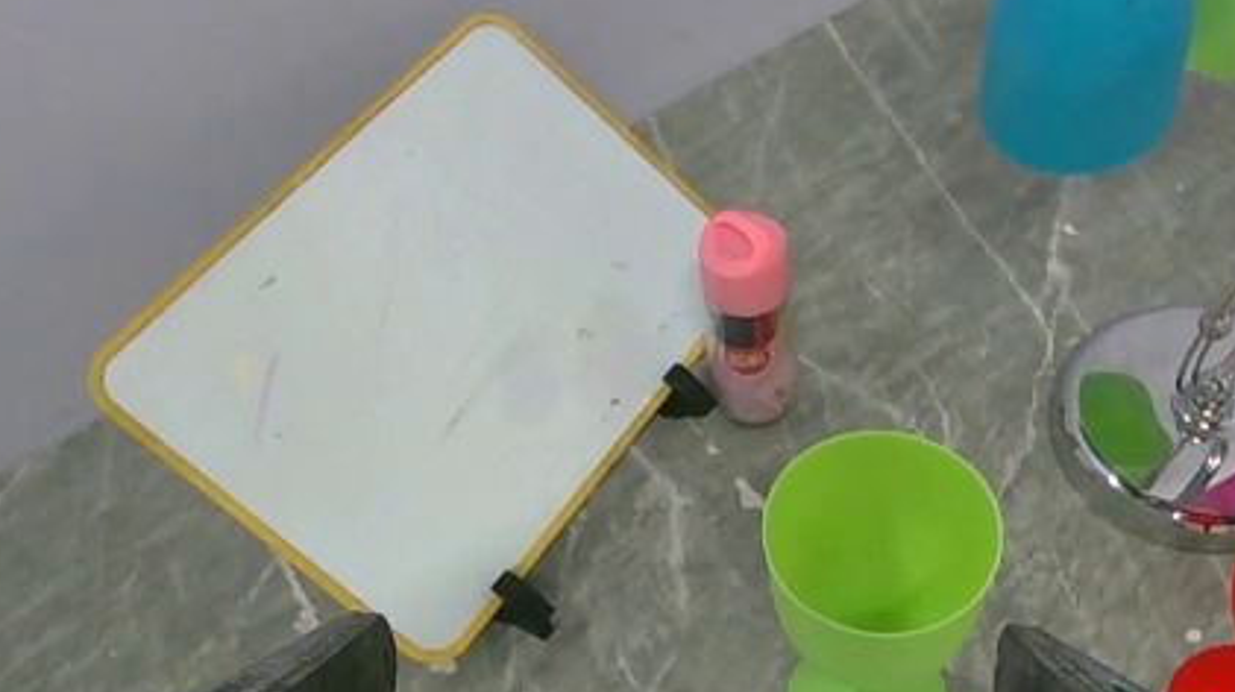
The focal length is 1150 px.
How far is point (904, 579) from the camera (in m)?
0.480
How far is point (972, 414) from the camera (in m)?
0.622
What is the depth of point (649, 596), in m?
0.582
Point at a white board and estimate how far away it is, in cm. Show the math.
Pixel: (406, 367)
Endpoints: (279, 194), (609, 462)
Size in the image = √((609 − 279)² + (462 − 194)²) = 425 px
Physical size ≈ 20.8 cm
Depth = focal length × physical size / size in the image = 1150 × 20.8 / 425 = 56.3 cm
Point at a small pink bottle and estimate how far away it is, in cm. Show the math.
Pixel: (746, 244)
Endpoints: (715, 320), (785, 315)
Size in the image = √((785 − 715)² + (320 − 315)²) = 70 px
Physical size ≈ 3.4 cm
Depth = focal length × physical size / size in the image = 1150 × 3.4 / 70 = 55.9 cm
